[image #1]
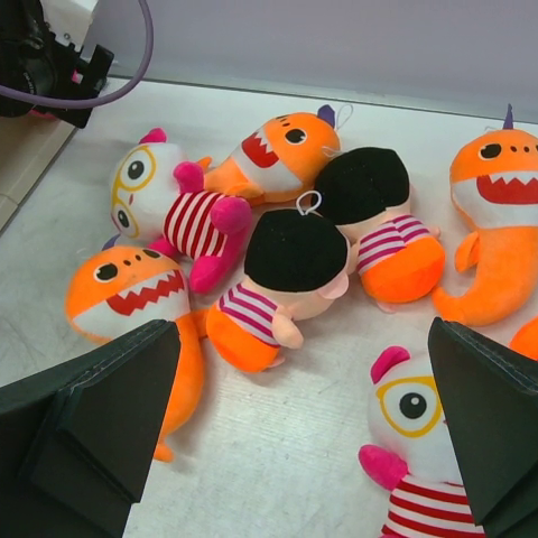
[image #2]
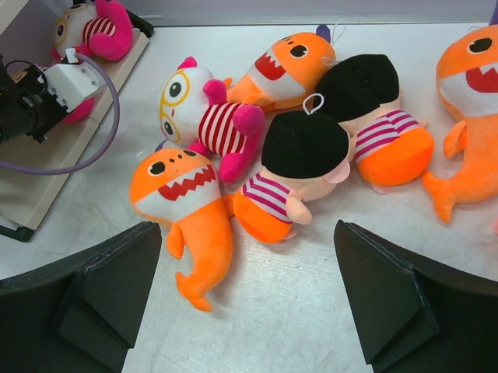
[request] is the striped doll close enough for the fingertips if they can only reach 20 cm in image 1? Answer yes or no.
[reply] no
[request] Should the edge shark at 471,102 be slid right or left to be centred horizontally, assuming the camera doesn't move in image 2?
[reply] left
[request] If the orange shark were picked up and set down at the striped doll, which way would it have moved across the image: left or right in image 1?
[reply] left
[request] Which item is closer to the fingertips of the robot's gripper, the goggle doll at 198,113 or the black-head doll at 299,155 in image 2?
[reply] the black-head doll
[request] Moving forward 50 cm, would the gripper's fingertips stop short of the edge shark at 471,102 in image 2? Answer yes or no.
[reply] no
